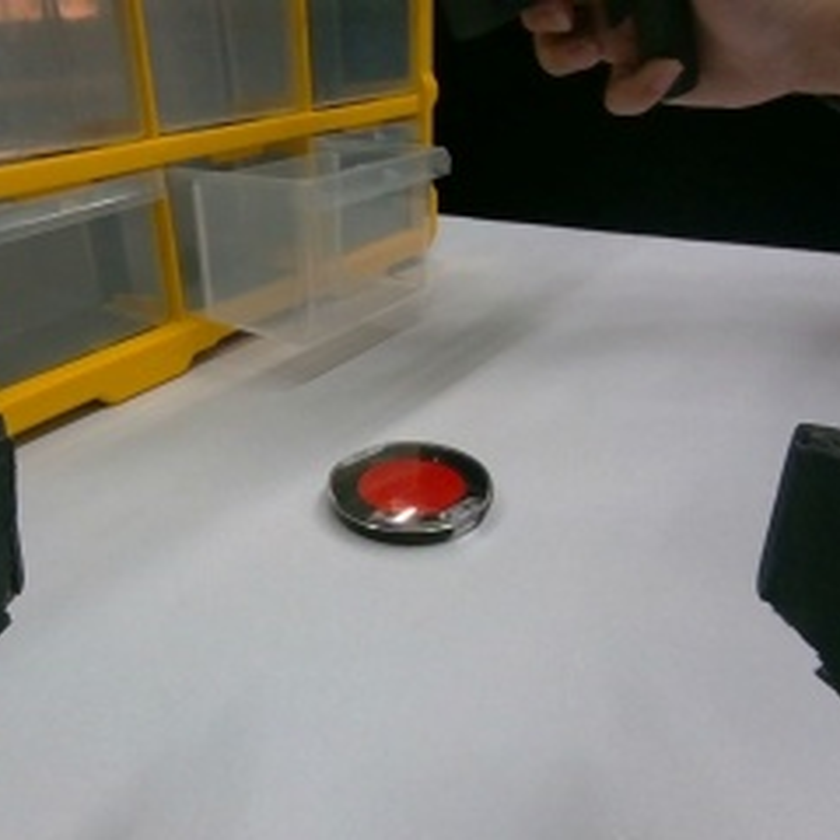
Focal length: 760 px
**With the gripper opened to 3cm, will the round red-faced disc at column 407, row 488 fit between the fingers? Format: JSON**
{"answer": false}

**Say which is nearer to the lens: the round red-faced disc at column 407, row 488 or the organizer at column 152, row 166. Format: JSON**
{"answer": "round red-faced disc"}

**Estimate the true distance between the round red-faced disc at column 407, row 488 and the organizer at column 152, row 166. Report lengths in centimeters. Format: JSON**
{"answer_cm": 21.2}

